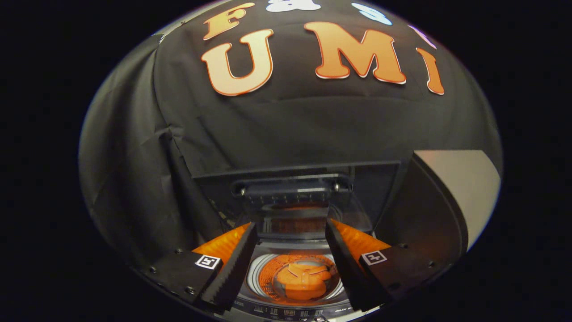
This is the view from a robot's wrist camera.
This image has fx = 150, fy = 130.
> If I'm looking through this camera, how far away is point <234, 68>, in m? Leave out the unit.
0.42
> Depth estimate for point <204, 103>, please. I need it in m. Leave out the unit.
0.53
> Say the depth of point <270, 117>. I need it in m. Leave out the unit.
0.55
